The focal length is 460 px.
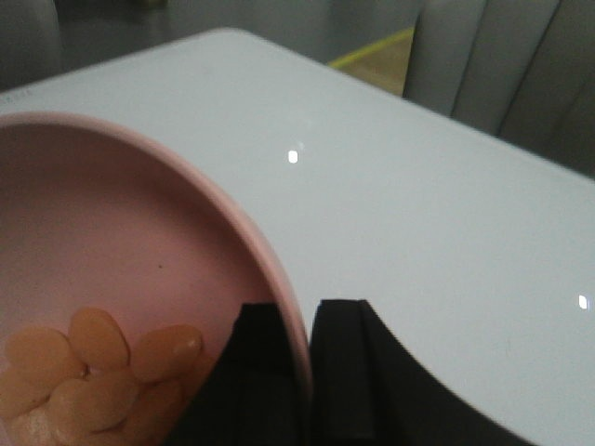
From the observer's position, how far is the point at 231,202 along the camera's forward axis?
0.386 feet

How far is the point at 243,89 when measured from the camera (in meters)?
0.66

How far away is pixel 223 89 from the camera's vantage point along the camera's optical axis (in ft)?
2.13

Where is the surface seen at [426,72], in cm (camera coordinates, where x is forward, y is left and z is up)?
(101.6, -29.0, 31.0)

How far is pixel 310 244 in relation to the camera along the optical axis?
1.401 feet

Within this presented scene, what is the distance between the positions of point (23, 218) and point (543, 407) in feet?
1.12

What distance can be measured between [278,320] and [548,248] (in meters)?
0.42

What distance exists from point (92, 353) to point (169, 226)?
0.168 ft

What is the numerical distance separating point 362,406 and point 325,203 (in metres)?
0.39

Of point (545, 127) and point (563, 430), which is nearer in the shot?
point (563, 430)

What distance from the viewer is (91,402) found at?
150mm

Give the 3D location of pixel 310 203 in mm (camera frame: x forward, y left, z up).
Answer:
(473, -17, 8)

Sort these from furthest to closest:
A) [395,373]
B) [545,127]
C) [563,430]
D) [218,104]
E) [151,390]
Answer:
[545,127], [218,104], [563,430], [151,390], [395,373]

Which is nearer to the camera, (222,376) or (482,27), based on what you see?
(222,376)

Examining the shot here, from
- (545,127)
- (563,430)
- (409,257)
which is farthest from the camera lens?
(545,127)

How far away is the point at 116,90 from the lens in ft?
2.03

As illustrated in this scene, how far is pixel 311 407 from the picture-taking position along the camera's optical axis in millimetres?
91

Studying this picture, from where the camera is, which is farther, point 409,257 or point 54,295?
point 409,257

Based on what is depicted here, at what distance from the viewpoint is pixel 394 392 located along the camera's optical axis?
3.13 inches

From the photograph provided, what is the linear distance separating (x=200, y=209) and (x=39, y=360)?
7.5 centimetres

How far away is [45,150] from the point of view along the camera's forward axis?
0.12 m

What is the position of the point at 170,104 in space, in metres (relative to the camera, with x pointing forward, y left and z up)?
(0.606, 0.164, 0.142)

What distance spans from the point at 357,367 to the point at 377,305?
294 millimetres
